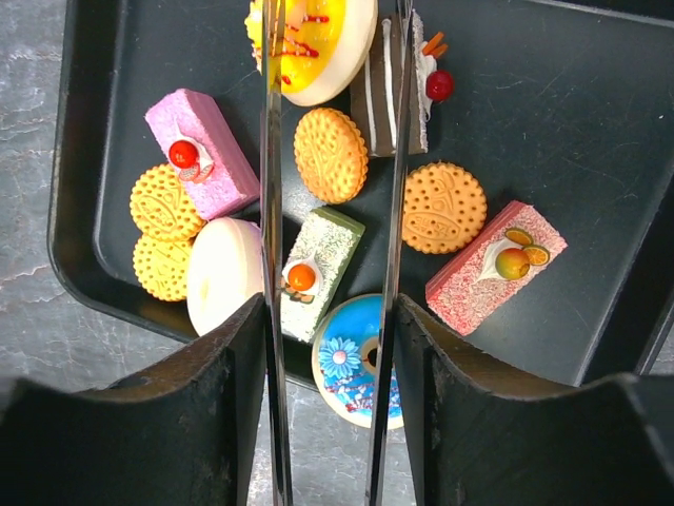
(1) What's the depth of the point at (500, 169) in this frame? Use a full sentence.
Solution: From where the picture was taken, the point at (500, 169) is about 21.6 centimeters away.
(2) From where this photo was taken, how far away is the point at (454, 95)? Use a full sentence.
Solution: From the look of it, the point at (454, 95) is 21.4 centimeters from the camera.
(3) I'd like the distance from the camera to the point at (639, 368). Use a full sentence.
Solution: Relative to the camera, the point at (639, 368) sits at a depth of 19.5 centimeters.
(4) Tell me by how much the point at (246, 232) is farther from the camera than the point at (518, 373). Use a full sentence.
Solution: Subtracting the depth of the point at (518, 373) from that of the point at (246, 232) gives 12.9 centimeters.
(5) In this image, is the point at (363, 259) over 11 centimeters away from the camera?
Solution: yes
